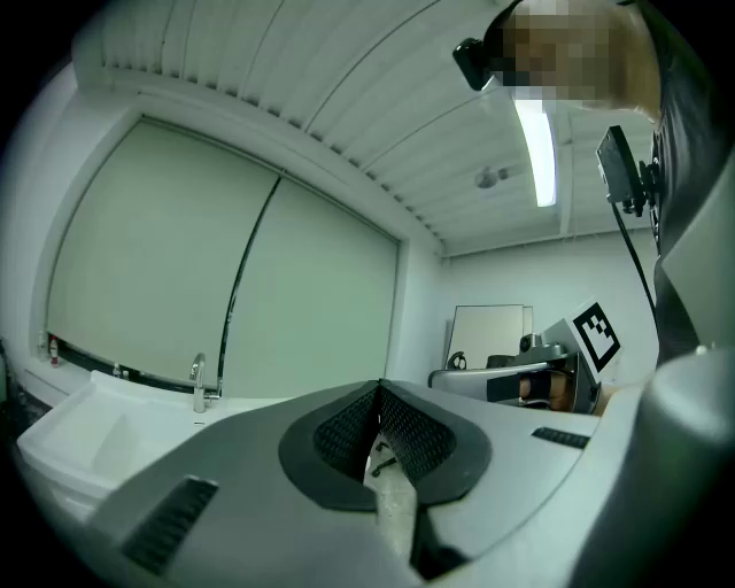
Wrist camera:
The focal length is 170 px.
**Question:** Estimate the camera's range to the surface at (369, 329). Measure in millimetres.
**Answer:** around 2127 millimetres

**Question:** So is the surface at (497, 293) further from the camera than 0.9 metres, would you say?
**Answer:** yes

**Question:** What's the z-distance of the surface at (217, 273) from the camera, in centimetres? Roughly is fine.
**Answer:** around 112 centimetres

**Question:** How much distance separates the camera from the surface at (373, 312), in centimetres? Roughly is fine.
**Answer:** around 220 centimetres

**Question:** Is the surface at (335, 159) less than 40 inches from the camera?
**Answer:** no

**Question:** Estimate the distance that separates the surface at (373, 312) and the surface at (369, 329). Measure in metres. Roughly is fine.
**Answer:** around 0.21 metres

